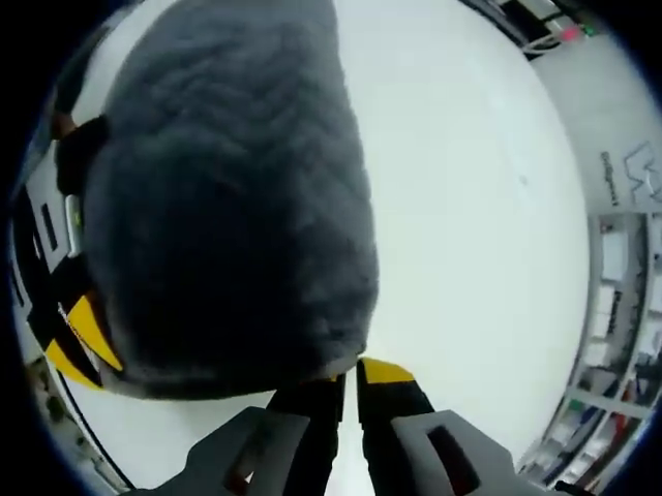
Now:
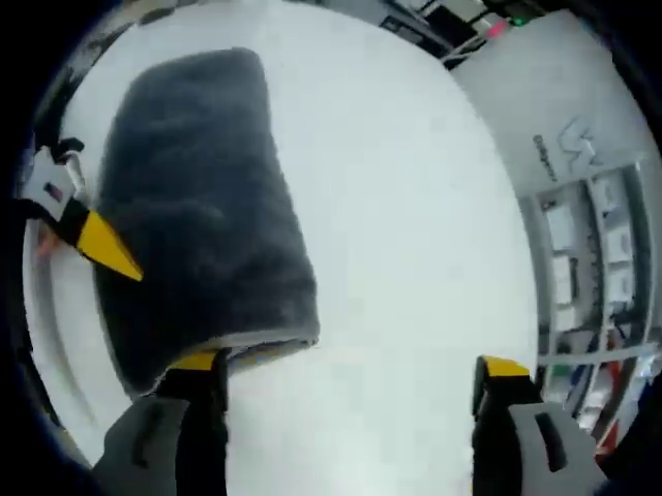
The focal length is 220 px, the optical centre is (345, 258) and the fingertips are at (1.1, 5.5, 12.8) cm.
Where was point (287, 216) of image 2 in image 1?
[353, 174]
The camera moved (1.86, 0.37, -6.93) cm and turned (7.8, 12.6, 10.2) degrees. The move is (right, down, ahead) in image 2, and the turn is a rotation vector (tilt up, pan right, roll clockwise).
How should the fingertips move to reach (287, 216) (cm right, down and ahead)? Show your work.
Same point in image 1: (353, 174)
Lens distortion: too large to triangulate
Depth ≈ 15.3 cm
Right of the camera ≈ -4.2 cm
Down from the camera ≈ -3.0 cm
Offset = (right, down, depth) − fingertips = (-4.2, -3.0, 15.3) − (1.1, 5.5, 12.8) = (-5.3, -8.5, 2.5) cm
Between the fingers? no
